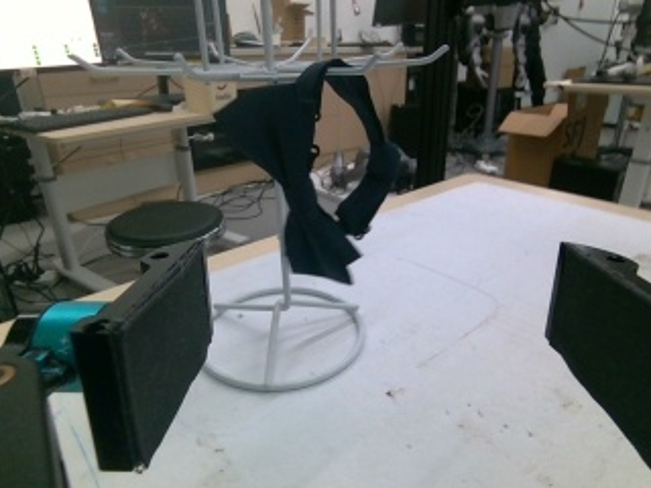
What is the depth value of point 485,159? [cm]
Its depth is about 336.2cm.
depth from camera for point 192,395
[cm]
I'd estimate 30.2cm.
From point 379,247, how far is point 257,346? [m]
I get 0.214m.
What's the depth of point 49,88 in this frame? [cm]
About 209.0cm from the camera.
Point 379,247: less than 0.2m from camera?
No.
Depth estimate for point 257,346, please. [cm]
35.1cm from the camera.
